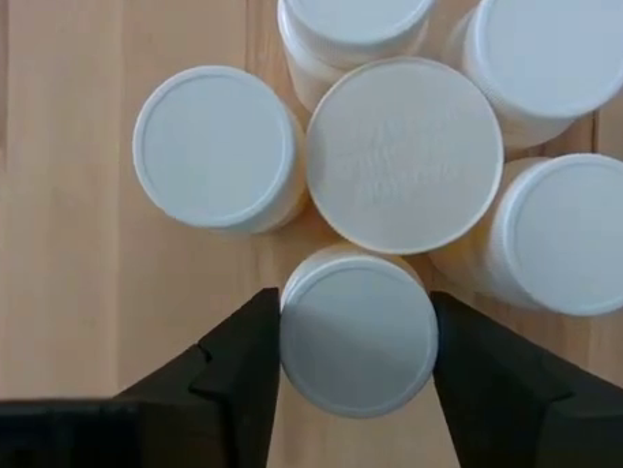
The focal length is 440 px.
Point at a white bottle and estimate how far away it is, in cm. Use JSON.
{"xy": [560, 254], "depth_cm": 9.4}
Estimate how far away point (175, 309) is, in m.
0.17
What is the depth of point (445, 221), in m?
0.10
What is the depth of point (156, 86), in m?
0.17
